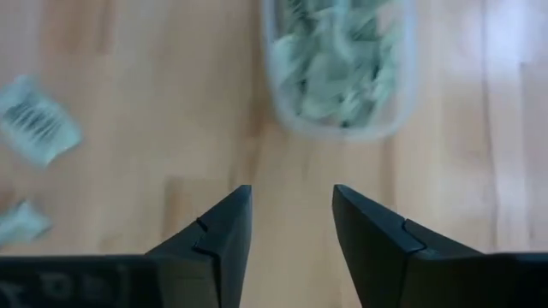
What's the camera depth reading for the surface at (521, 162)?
24.9 centimetres.
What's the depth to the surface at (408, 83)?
23.3 centimetres.
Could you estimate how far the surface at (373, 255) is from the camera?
7.3 centimetres.
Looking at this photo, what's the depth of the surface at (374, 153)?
22.1 centimetres.
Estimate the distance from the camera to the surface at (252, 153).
20.1 centimetres.
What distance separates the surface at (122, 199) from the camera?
18.1 centimetres.
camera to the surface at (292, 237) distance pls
20.2 centimetres.
